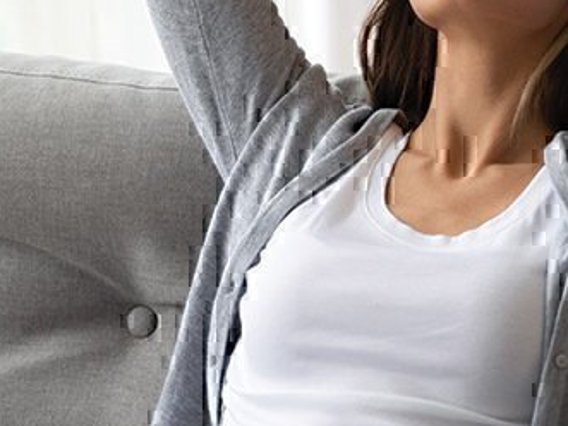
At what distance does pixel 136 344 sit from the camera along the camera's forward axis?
1874mm

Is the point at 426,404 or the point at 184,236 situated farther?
the point at 184,236

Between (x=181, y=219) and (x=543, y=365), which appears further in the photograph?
(x=181, y=219)

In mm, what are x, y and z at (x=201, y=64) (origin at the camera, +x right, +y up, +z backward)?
(-79, 142, -1728)

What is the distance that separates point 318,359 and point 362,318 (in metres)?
0.06

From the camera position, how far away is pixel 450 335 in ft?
4.91

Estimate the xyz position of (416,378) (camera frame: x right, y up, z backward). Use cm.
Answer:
(11, -14, -152)

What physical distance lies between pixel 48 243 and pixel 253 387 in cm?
36

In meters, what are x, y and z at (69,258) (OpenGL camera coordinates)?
(-0.22, -0.05, -1.88)

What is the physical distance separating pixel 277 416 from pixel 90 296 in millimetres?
377

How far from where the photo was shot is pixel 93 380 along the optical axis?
6.17ft

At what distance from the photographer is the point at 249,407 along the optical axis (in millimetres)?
1609

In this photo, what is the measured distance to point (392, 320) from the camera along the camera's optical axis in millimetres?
1526

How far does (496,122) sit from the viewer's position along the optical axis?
5.47 feet

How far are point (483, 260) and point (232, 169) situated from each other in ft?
1.03

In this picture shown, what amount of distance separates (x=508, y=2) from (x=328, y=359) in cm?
37

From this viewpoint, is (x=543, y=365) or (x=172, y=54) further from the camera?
(x=172, y=54)

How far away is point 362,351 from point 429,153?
0.24 metres

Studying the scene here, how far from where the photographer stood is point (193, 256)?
1.83 m

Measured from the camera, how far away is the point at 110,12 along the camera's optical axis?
10.7 ft

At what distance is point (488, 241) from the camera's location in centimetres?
154
